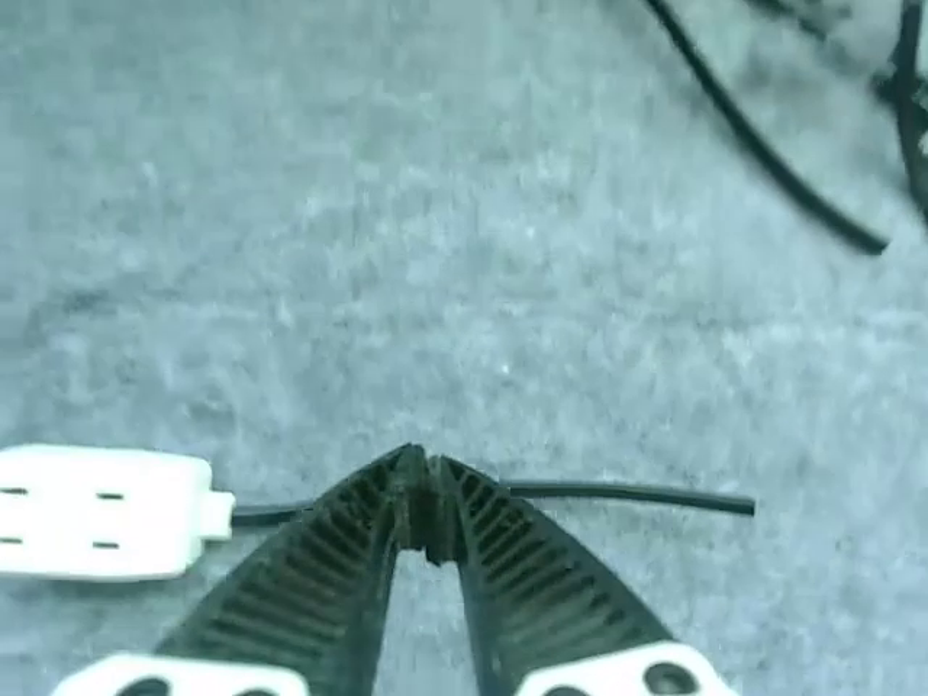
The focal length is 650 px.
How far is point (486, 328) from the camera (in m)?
0.185
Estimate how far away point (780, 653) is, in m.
0.181
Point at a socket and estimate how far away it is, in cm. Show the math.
Location: (100, 511)
Endpoints: (113, 579), (117, 449)
Apparent size = √((117 - 113)² + (579 - 449)²) = 130 px
Physical size ≈ 3.3 cm
Depth = focal length × physical size / apparent size = 650 × 3.3 / 130 = 16.5 cm
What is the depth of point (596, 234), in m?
0.190
